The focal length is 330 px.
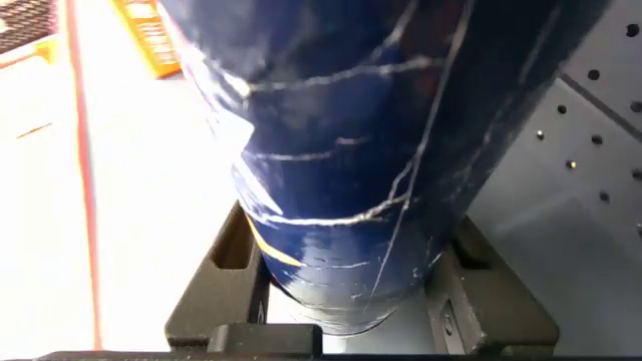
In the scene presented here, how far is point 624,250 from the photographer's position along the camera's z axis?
19.3 cm

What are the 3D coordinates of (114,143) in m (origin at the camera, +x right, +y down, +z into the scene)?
(-0.168, -0.027, 0.273)

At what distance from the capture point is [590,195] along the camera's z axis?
0.647 ft

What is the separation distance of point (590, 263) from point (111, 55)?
1.425 feet

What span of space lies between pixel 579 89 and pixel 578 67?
1.2 cm

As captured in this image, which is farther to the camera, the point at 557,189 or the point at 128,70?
the point at 128,70

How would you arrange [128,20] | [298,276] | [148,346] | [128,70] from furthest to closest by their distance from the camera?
[128,70] > [128,20] > [148,346] > [298,276]

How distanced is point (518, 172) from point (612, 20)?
102mm

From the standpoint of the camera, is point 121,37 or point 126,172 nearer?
point 126,172

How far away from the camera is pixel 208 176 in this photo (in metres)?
0.249

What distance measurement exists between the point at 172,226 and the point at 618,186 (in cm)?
27.1

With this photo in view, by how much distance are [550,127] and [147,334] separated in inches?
10.67

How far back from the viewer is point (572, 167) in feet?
0.658

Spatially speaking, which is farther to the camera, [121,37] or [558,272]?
[121,37]

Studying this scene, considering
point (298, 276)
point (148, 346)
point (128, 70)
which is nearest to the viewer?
point (298, 276)

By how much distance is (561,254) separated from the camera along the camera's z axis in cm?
21.0

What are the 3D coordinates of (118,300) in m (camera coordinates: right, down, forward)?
(-0.125, 0.077, 0.207)

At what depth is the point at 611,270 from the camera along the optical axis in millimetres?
200

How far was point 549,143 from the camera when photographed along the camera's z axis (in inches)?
8.11

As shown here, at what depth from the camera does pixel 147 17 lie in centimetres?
24.9

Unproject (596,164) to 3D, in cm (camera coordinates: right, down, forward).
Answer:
(15.6, -0.7, 18.7)

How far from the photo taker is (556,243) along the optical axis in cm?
21.4

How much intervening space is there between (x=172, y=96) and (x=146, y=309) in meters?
0.181
